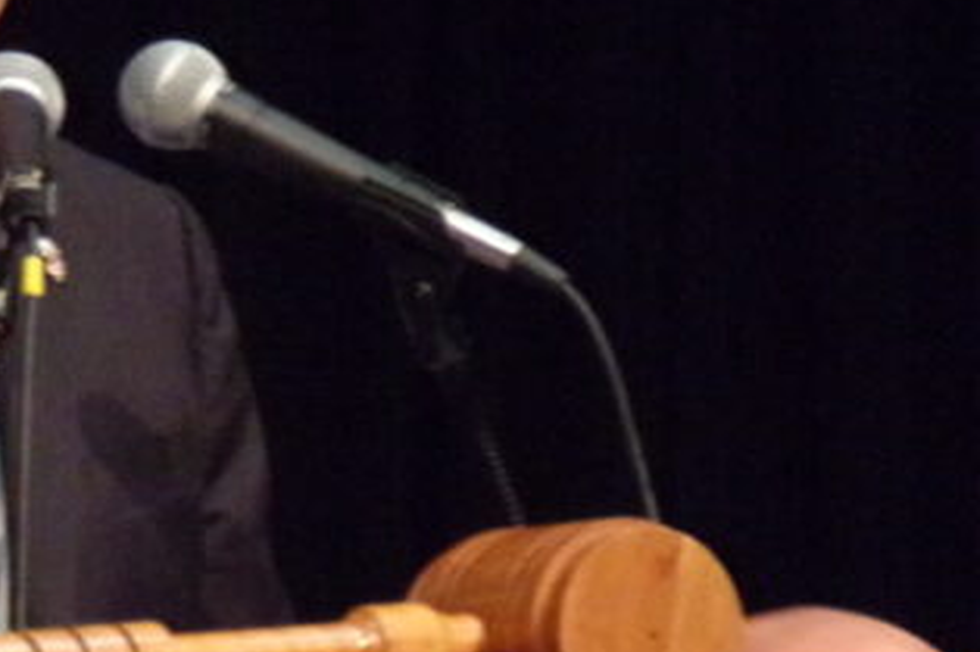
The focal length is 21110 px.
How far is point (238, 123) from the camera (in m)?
9.475
